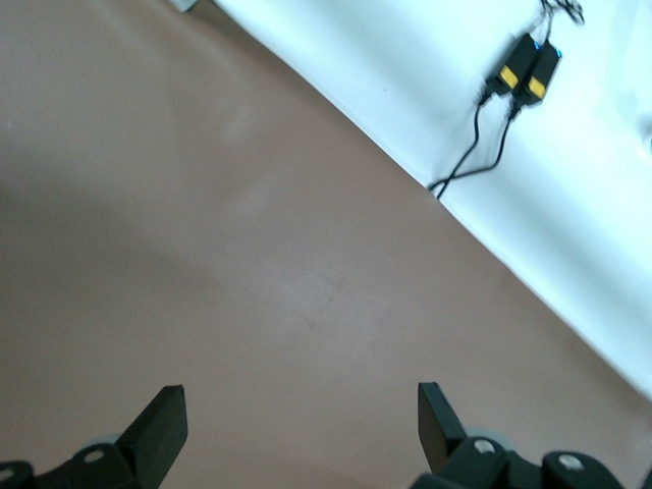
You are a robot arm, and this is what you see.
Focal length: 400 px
Prompt: Distance between point (482, 182) and point (483, 337) please
A: 159 mm
B: 97 mm
C: 421 mm
D: 258 mm
Response: D: 258 mm

Prompt: 520 mm — is point (483, 337) closer than that to the camera?
A: Yes
B: No
Response: B: No

Prompt: camera to point (319, 151) distance pls
A: 880 mm
B: 570 mm
C: 2099 mm
D: 1359 mm
Response: B: 570 mm

Prompt: Tell me how far into the scene point (153, 470) sits, measured from the camera.
A: 122 mm
B: 60 mm
Response: A: 122 mm

